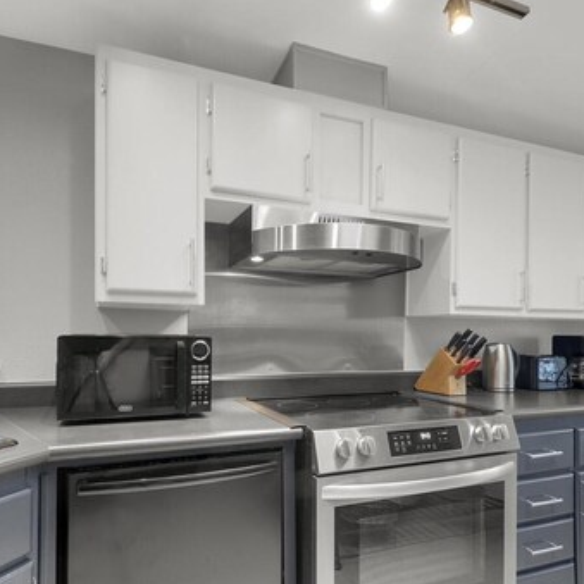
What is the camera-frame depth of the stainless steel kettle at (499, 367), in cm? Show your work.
Opposite edges: (499, 342), (499, 392)
Physical span across the line of sight: about 25.7 cm
Span in the image = 392 - 342 = 50 px
Focal length: about 490 px
Distance = focal length * physical span / span in the image = 490 * 25.7 / 50 = 251.9 cm
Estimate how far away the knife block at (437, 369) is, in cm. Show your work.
Opposite edges: (414, 385), (466, 385)
Physical span across the line of sight: about 24.6 cm
Span in the image = 466 - 414 = 52 px
Distance = focal length * physical span / span in the image = 490 * 24.6 / 52 = 231.8 cm
